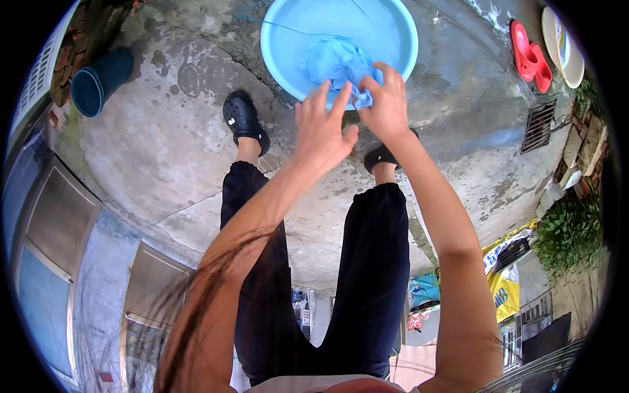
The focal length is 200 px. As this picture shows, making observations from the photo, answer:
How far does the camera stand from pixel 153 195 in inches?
41.91

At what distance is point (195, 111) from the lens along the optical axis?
61.8cm

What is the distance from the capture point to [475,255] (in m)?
0.215

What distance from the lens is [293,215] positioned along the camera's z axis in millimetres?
1235

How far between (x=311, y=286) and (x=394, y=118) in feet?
10.766

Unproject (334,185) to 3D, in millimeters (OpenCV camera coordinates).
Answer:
(116, -73, 986)

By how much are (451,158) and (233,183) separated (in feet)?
3.036

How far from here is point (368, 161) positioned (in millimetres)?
825

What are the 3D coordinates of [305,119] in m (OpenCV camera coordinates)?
(-0.007, -0.125, 0.294)

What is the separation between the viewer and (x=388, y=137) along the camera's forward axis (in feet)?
0.961

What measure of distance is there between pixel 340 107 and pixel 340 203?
2.794 ft

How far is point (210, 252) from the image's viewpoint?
26.2 centimetres

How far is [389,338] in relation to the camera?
38.3 cm

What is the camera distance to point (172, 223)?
1.462 meters

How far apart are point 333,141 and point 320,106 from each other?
2.56 inches

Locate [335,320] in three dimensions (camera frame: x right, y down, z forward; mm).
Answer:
(74, 357, 518)

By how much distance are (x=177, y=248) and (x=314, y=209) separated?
66.71 inches
